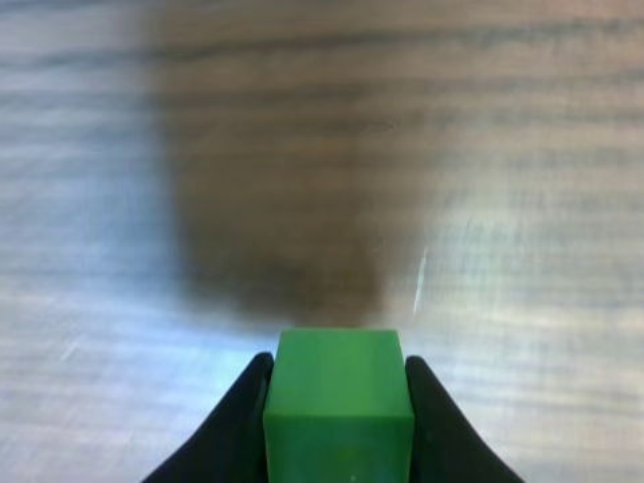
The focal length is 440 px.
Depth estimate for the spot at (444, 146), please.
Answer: Approximately 102 mm.
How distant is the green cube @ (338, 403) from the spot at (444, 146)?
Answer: Roughly 62 mm in a straight line.
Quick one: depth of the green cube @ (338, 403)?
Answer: The depth is 79 mm.
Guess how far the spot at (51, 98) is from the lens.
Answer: About 99 mm.
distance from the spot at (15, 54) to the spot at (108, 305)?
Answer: I get 62 mm.
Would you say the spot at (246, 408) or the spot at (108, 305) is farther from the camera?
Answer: The spot at (108, 305) is more distant.
